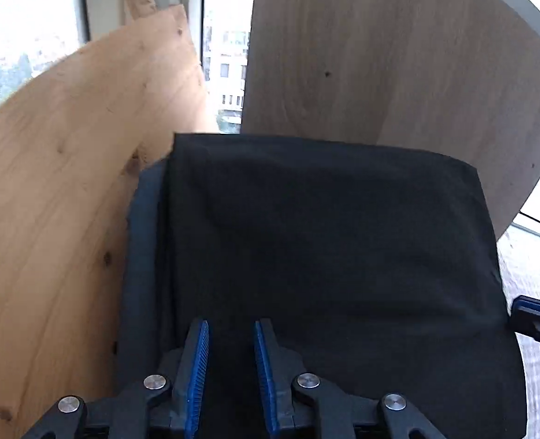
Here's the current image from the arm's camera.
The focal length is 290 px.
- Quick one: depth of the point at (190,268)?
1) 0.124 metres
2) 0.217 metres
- 1)
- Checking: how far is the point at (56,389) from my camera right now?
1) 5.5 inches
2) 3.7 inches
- 2)
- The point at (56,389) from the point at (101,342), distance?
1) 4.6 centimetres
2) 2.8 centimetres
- 1)
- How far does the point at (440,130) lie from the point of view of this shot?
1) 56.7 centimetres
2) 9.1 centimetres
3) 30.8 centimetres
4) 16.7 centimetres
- 3)
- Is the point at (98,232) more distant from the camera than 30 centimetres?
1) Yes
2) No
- 2)
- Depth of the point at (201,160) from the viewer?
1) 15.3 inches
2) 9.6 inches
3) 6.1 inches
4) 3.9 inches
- 3)
